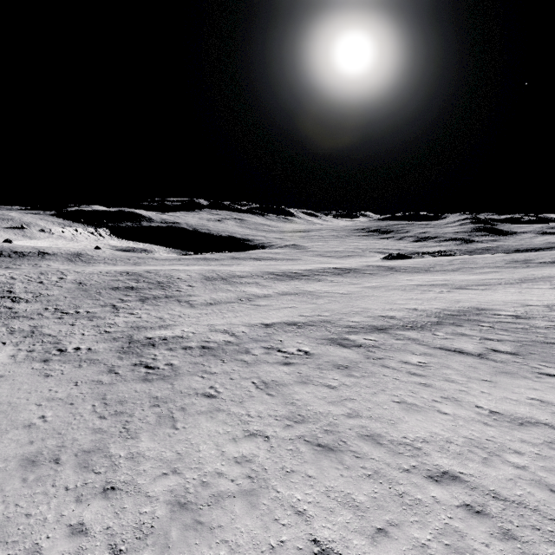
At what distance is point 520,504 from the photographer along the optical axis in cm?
652

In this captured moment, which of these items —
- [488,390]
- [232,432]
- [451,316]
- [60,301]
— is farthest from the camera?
[60,301]

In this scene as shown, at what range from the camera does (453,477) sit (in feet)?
24.1

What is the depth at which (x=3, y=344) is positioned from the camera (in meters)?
21.1

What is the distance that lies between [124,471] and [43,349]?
1697 centimetres

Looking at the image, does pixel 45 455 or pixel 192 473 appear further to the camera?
pixel 45 455

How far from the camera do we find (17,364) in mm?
17578

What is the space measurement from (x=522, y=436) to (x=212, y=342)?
16.0 m

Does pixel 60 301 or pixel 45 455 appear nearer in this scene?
pixel 45 455

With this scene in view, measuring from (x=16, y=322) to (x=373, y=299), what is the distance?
3463cm

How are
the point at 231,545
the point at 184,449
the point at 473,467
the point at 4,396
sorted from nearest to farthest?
the point at 231,545, the point at 473,467, the point at 184,449, the point at 4,396

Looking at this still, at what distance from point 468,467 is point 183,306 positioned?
28081mm

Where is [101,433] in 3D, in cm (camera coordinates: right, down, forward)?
(-643, 568, 1012)

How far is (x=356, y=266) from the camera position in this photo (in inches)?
2322

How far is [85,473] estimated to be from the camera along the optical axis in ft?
27.2

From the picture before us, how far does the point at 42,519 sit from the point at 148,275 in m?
43.9

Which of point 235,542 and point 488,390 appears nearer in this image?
point 235,542

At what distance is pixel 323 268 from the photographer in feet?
188

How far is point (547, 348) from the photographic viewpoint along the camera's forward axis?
15.0 meters

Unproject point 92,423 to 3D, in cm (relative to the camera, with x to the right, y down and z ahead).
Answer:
(-717, 566, 1074)

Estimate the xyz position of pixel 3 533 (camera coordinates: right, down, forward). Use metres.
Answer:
(-6.53, 6.10, 6.60)

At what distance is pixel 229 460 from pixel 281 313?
17.6 metres

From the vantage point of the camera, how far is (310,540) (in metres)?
5.96
